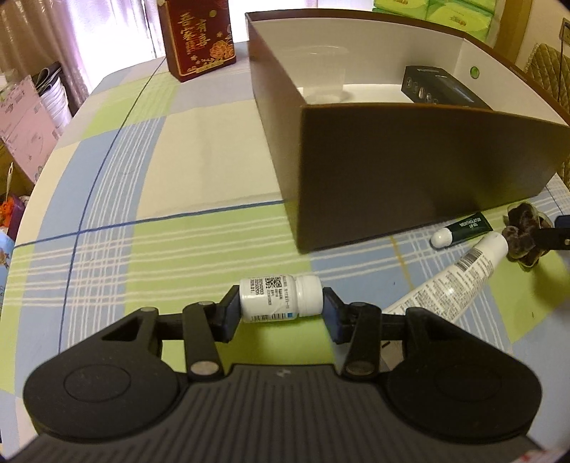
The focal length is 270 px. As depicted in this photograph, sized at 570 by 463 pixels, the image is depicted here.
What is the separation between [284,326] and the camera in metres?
0.167

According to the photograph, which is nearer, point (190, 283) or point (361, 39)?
point (190, 283)

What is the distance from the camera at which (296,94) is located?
0.102 metres

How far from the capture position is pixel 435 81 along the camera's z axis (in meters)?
0.273

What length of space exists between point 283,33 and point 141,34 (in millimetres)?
1209

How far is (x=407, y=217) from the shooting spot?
0.184m

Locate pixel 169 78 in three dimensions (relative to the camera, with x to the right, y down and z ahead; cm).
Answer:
(-19.9, -26.3, 38.0)

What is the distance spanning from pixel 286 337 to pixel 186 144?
22.6 centimetres

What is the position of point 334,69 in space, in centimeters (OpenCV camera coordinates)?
(7.0, -21.7, 31.0)

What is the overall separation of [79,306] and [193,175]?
0.164 metres

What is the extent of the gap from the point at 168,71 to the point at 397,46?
0.393m

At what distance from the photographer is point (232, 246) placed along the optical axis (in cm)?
20.2

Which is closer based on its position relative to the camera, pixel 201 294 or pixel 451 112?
pixel 451 112

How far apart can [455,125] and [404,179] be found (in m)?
0.046

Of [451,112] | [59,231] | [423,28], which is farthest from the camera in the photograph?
[423,28]

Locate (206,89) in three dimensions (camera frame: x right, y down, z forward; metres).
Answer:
(-0.114, -0.207, 0.344)

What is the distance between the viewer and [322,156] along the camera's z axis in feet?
0.390

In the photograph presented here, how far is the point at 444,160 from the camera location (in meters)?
0.135

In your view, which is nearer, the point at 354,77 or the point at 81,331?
the point at 81,331

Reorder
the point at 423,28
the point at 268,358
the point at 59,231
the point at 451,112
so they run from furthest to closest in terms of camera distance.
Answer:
the point at 423,28
the point at 59,231
the point at 268,358
the point at 451,112

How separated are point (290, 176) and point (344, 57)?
0.256 meters

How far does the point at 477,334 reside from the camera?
0.494 feet

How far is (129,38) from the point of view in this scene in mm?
913
